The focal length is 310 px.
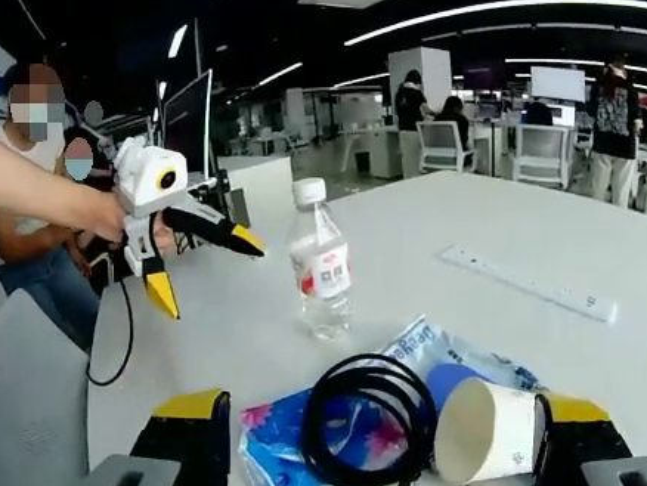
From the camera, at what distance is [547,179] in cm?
206.6

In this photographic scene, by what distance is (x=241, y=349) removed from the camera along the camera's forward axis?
34.7 cm

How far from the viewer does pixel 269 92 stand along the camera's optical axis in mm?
4945

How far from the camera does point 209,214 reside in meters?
0.362

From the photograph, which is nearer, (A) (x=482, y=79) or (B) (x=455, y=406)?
(B) (x=455, y=406)

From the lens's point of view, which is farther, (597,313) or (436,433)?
(597,313)

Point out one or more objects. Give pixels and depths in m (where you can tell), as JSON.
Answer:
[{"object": "cup", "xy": [485, 433], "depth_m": 0.122}, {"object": "bottle", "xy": [319, 275], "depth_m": 0.300}, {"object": "white power strip", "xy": [528, 282], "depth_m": 0.364}, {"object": "cable coil", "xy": [365, 415]}]

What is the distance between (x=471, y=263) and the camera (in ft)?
1.443

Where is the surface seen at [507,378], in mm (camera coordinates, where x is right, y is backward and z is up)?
(163, -226, -123)

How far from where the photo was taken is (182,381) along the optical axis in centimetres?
30.6

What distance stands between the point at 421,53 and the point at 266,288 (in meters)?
5.431

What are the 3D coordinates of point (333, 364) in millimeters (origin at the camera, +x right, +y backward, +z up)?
(7, -304, -124)

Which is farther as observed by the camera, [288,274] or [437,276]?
[288,274]

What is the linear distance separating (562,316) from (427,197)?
55.4cm

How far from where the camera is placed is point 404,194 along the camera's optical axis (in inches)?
33.47

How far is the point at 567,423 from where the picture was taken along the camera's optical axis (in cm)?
5.9

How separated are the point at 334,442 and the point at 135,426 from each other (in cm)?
22.0

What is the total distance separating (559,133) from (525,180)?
1.731 ft
